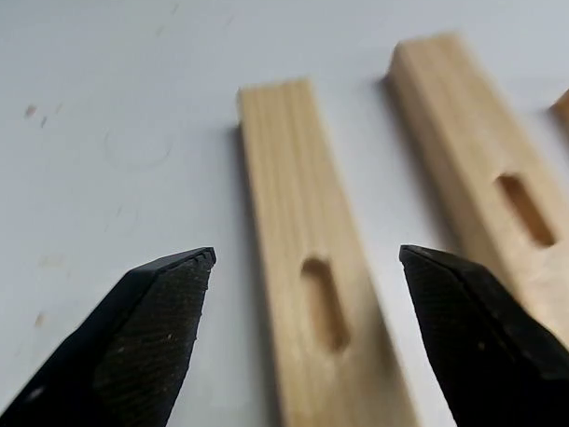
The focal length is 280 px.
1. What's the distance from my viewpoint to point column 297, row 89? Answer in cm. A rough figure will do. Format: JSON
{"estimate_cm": 15}
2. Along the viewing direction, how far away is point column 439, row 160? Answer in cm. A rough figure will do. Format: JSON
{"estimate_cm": 13}
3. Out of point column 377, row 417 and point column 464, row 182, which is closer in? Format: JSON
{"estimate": "point column 377, row 417"}
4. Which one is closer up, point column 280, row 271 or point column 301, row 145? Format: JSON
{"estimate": "point column 280, row 271"}
